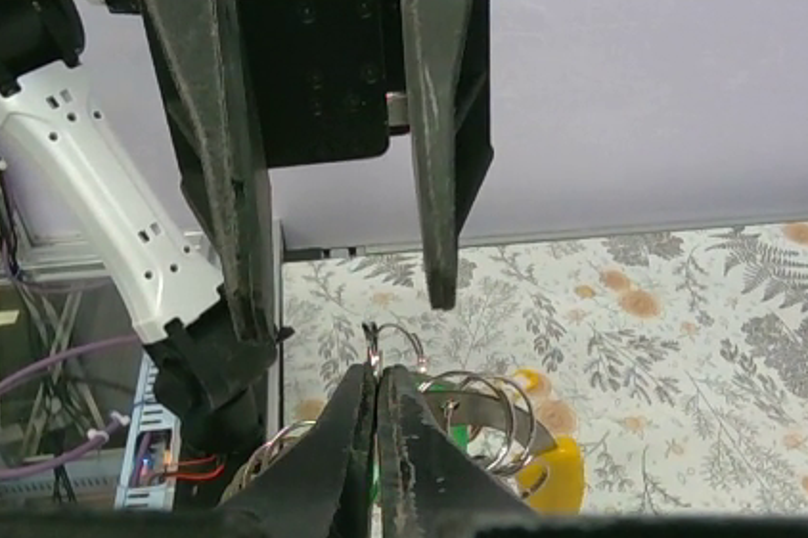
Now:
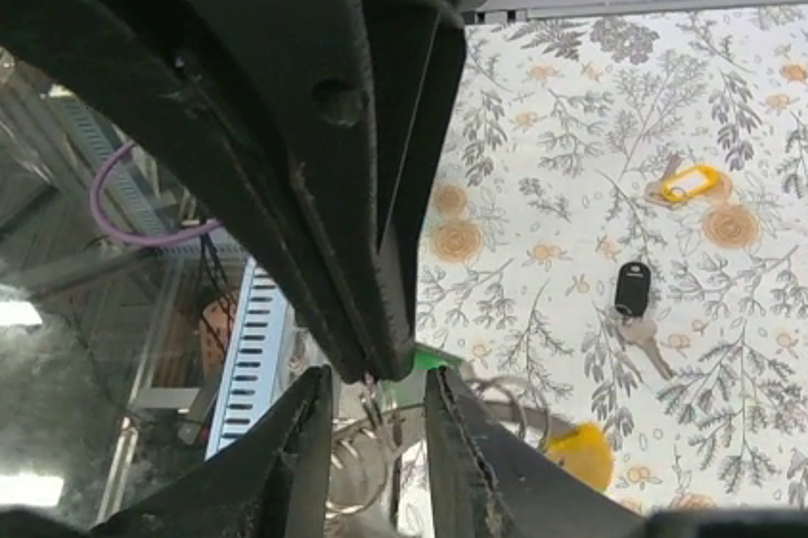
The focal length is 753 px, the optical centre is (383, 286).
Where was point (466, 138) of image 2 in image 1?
[322, 357]
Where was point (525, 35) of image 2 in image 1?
[366, 267]
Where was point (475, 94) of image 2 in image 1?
[327, 318]
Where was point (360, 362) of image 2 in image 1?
moved
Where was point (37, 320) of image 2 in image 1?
out of view
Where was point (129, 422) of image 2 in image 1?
out of view
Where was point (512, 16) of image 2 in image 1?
[353, 252]
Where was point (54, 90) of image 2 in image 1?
out of view
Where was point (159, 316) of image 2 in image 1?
out of view
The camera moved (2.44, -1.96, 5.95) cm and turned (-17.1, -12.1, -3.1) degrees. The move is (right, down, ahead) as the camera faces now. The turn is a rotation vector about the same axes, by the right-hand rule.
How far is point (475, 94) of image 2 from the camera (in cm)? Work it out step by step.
In image 1: (327, 318)
Lens distortion: small
Without the rotation = (327, 318) rotated by (17.1, 12.1, 3.1) degrees = (493, 89)
Parallax in x = 493 − 475 = 18 px
Pixels from centre = 493 − 383 = 110 px
Depth = (focal length × move right − pixels from centre × move ahead) ÷ parallax = (753 × 2.44 − 110 × 5.95) ÷ 18 = (1837.32 − 654.5) ÷ 18 = 1182.82 ÷ 18 = 65.7 cm
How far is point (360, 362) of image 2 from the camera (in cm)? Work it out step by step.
In image 1: it moved, so can't triangulate
Depth by eye ≈ 16.4 cm
